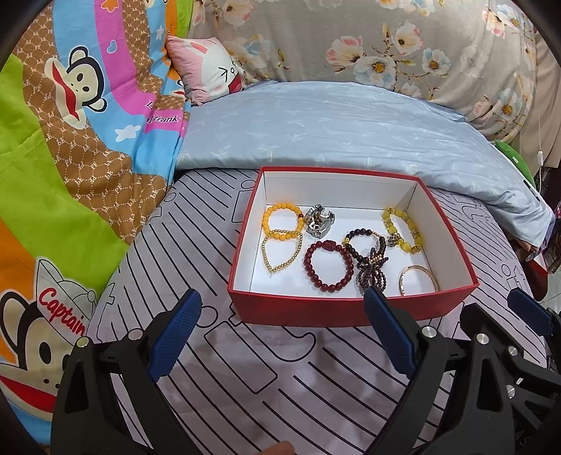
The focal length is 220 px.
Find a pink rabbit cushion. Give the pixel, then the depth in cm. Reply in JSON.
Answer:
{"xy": [207, 68], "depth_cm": 64.5}

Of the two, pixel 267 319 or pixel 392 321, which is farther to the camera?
pixel 267 319

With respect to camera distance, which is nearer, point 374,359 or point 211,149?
point 374,359

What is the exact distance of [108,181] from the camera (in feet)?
0.93

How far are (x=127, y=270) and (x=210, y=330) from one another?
0.15 m

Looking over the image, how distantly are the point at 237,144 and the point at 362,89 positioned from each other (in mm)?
810

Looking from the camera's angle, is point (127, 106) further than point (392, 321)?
Yes

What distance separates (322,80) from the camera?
34.73 inches

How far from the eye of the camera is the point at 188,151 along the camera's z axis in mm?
389

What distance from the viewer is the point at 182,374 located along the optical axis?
152 millimetres

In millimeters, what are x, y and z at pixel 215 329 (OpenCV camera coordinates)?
(-63, 100, 187)

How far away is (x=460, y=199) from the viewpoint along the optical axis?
324 millimetres

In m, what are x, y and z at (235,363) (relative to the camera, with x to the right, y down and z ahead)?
(-0.040, 0.123, 0.164)

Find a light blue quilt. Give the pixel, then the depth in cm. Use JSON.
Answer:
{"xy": [333, 130], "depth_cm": 45.2}

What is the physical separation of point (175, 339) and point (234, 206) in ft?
0.84

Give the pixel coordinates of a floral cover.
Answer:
(403, 42)

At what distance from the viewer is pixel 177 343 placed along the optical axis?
0.241ft

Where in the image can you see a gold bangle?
(419,282)

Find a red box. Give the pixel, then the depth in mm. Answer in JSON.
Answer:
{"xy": [351, 310], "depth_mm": 153}

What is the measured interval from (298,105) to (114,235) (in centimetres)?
62.5

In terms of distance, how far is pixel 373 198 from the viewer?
29.1cm

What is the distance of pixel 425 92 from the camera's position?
30.37 inches

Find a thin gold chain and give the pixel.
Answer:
[282, 254]
